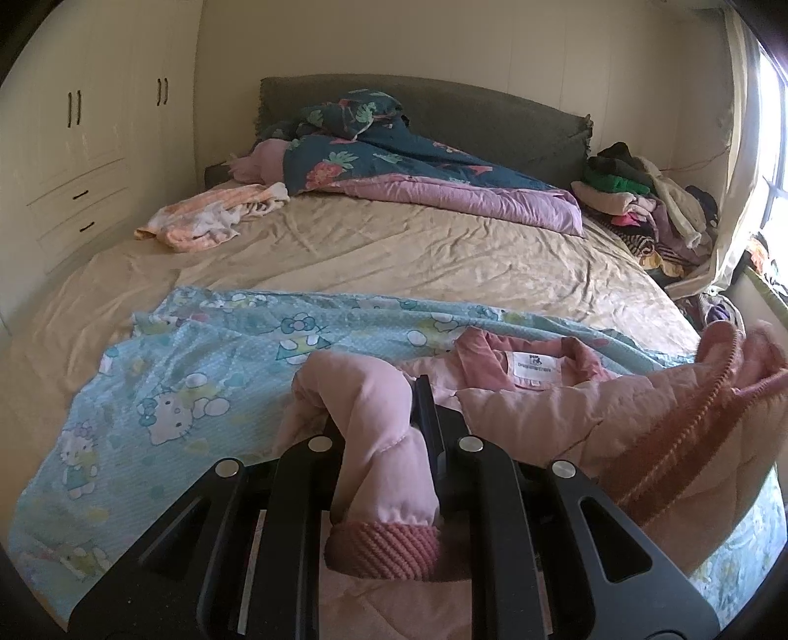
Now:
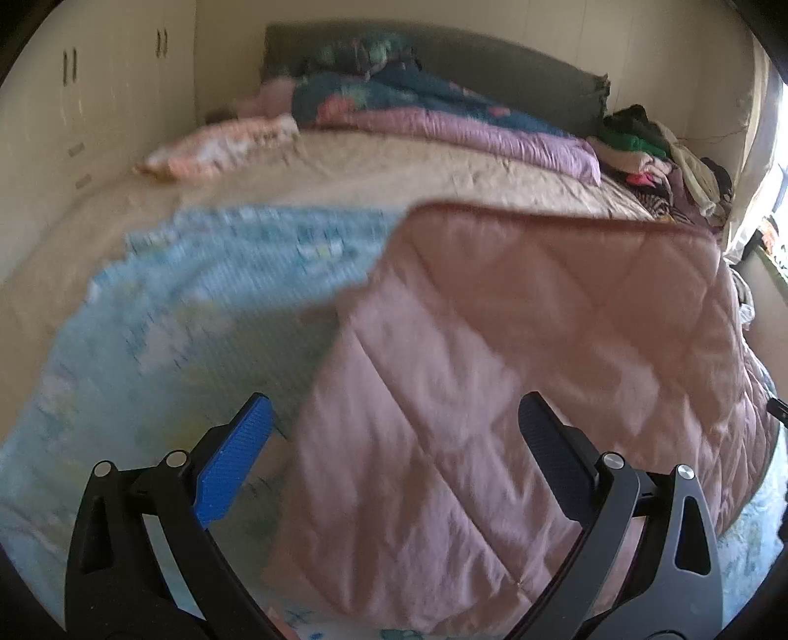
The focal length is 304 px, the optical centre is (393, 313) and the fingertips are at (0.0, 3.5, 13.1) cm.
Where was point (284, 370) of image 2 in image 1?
[268, 448]
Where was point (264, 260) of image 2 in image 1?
[252, 350]
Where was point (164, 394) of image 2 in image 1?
[174, 461]
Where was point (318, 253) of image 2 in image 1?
[297, 345]
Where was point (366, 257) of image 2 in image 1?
[338, 349]
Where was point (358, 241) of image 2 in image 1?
[332, 334]
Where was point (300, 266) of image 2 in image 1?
[282, 357]
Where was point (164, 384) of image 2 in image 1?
[174, 453]
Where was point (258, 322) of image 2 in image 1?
[248, 406]
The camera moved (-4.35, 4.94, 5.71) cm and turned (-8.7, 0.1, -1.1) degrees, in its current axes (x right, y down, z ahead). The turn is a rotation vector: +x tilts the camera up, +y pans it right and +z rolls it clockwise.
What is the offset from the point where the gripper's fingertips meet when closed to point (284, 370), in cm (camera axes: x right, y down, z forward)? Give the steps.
Match in image 1: (268, 448)
Lens distortion: too large to triangulate
Estimated depth ~ 23.5 cm
Right of the camera ~ -8.9 cm
Down from the camera ~ 4.7 cm
Offset = (right, down, depth) - fingertips = (-8.9, 4.7, 23.5) - (0.0, 3.5, 13.1) = (-8.9, 1.2, 10.4) cm
Between the fingers? no
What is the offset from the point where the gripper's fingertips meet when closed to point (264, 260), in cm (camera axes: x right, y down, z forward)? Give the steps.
Match in image 1: (252, 350)
Lens distortion: too large to triangulate
Estimated depth ~ 32.3 cm
Right of the camera ~ -14.8 cm
Down from the camera ~ -6.1 cm
Offset = (right, down, depth) - fingertips = (-14.8, -6.1, 32.3) - (0.0, 3.5, 13.1) = (-14.8, -9.6, 19.2) cm
Between the fingers? no
